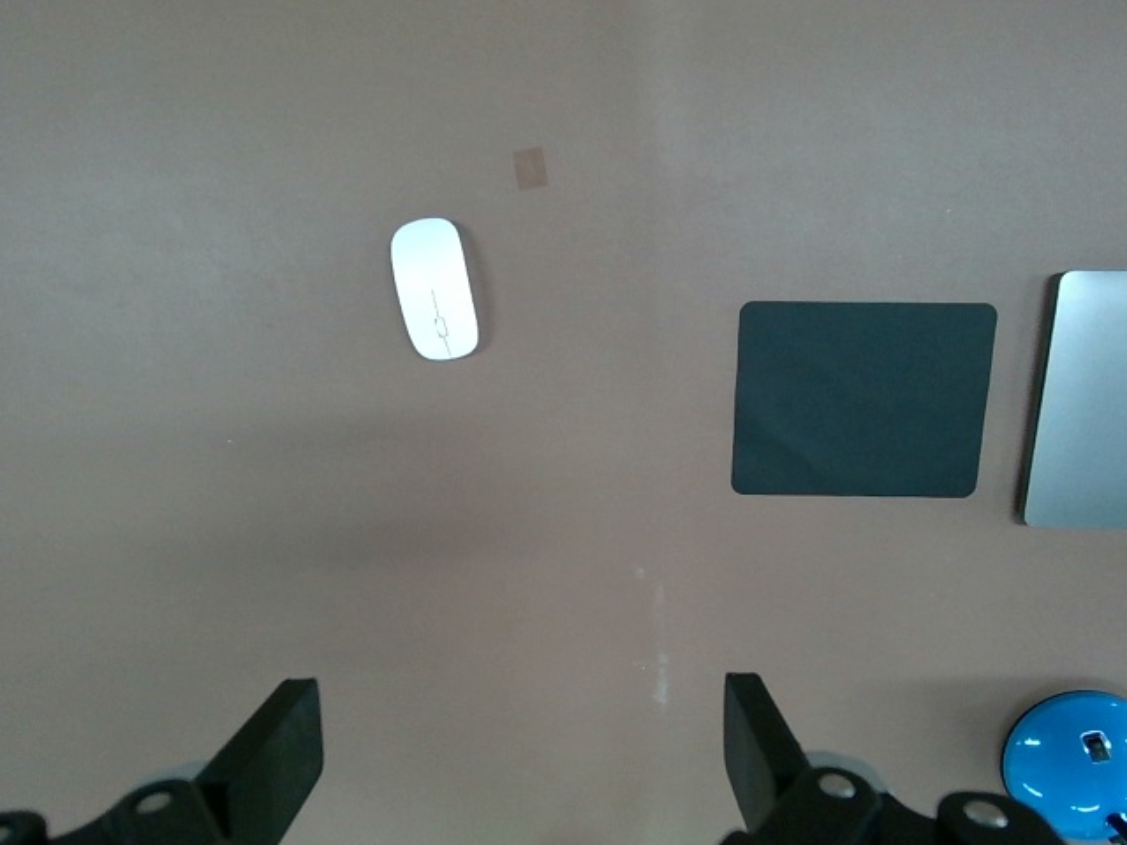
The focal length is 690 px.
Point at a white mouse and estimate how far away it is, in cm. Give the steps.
Pixel: (428, 259)
Endpoints: (420, 221), (447, 357)
Size in the image = √((447 - 420)² + (357 - 221)²) = 139 px
Actual size ≈ 11.1 cm
Distance = focal length · actual size / size in the image = 690 · 11.1 / 139 = 55.1 cm
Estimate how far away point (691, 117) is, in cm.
52.6
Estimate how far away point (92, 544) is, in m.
0.619
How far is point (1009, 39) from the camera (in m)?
0.505
